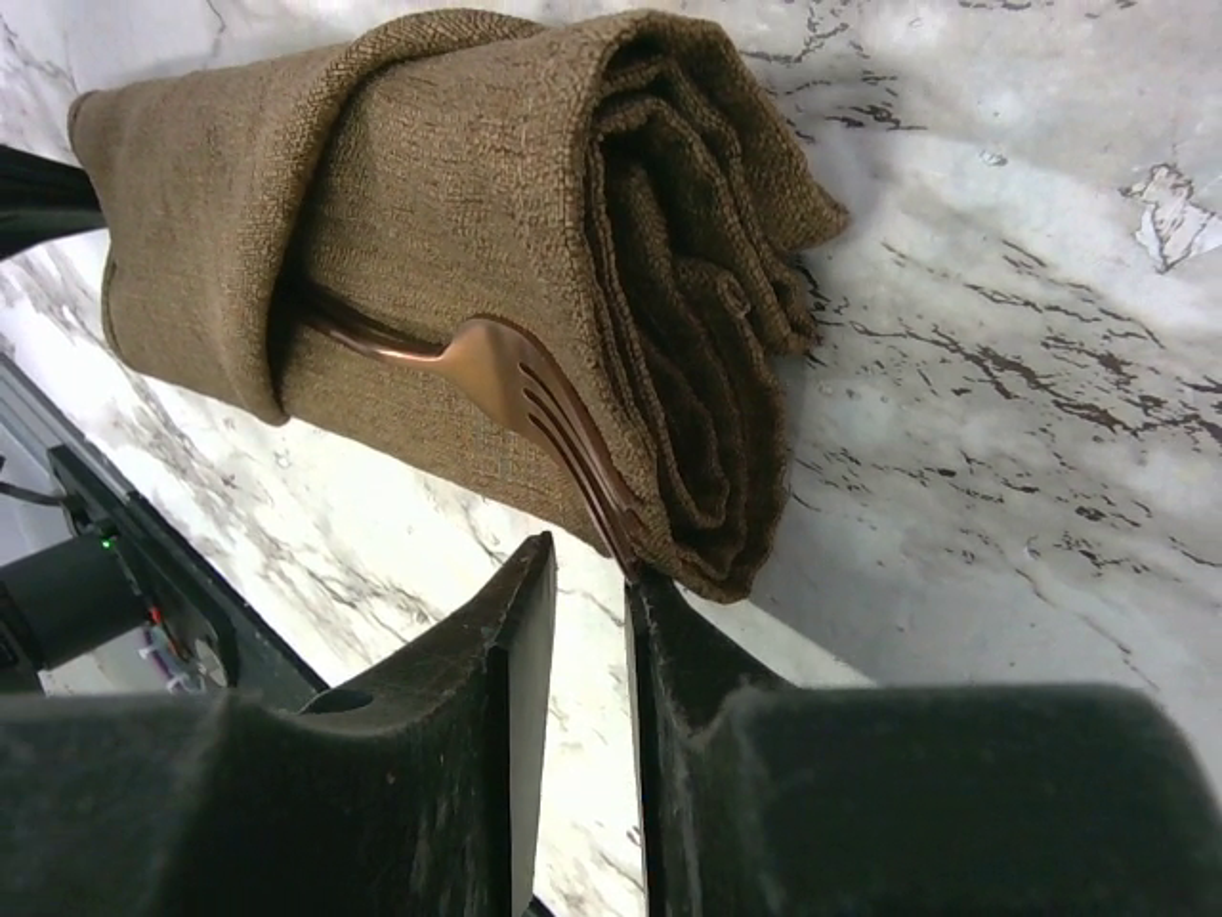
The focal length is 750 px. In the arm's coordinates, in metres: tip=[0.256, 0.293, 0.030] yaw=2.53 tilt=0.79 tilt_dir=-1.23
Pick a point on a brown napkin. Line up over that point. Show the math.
Brown napkin: pixel (592, 182)
Spot straight below the gripper: (640, 527)
Error right in the image ~ 0.017 m (measured parallel to the ground, though from here the point appears left of the landing spot)
Error up in the image ~ 0.073 m
Image right, in the arm's axes = (cos(yaw), sin(yaw)) = (cos(2.53), sin(2.53)) = (-0.819, 0.574)
Image up, in the arm's axes = (-sin(yaw), cos(yaw)) = (-0.574, -0.819)
Move = error right * image right + error up * image up = 0.017 * (-0.819, 0.574) + 0.073 * (-0.574, -0.819) = (-0.056, -0.050) m
Target = tip + move = (0.256, 0.293) + (-0.056, -0.050) = (0.200, 0.243) m
Distance to move = sqrt((-0.056)**2 + (-0.050)**2) = 0.075 m
Lined up already (within 0.02 m)? 0.075 >= 0.02, so no
